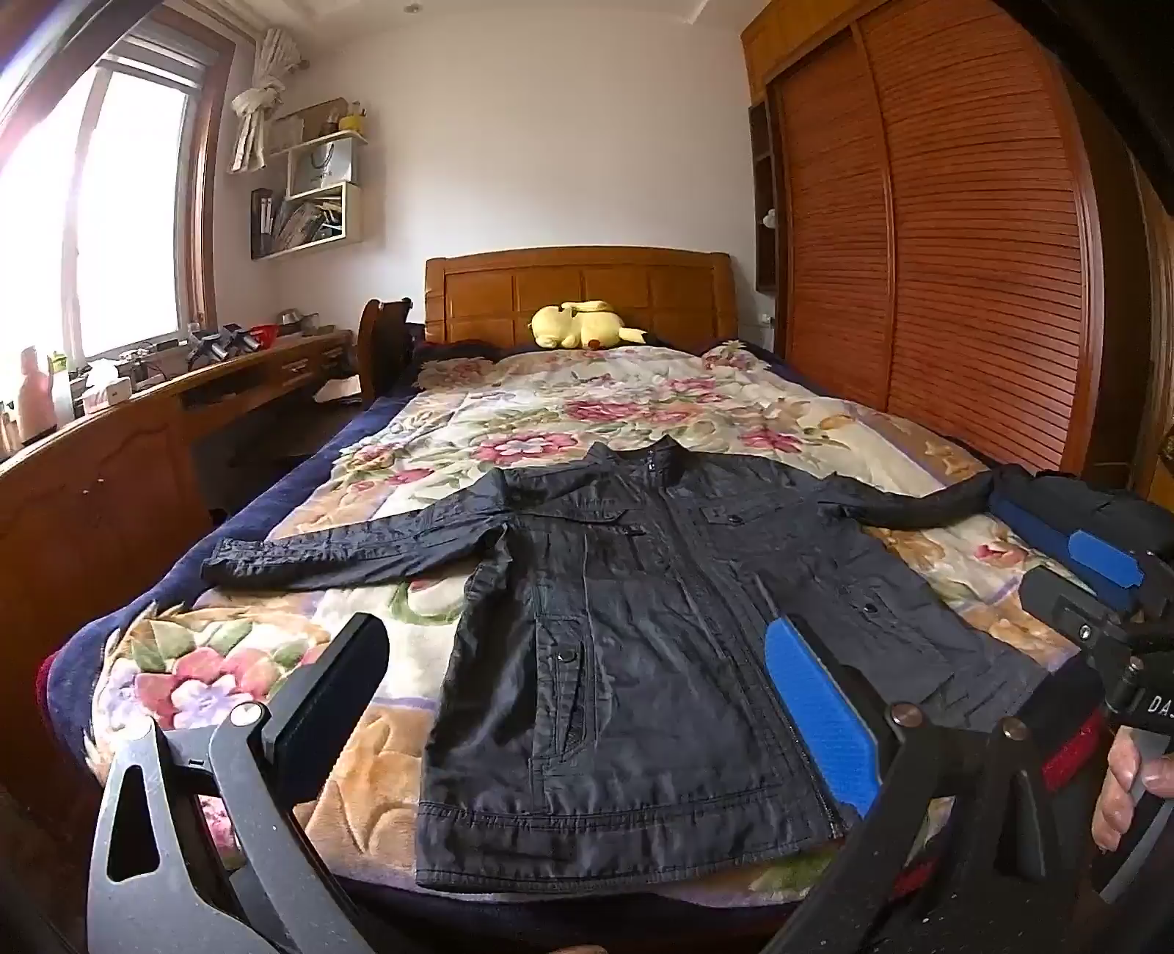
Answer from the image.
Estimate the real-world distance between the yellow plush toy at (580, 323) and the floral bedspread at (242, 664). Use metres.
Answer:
1.7 m
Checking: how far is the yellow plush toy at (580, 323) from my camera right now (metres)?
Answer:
1.8 m
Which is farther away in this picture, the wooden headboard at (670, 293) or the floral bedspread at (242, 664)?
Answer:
the wooden headboard
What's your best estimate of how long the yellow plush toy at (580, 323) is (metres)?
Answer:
0.4 m
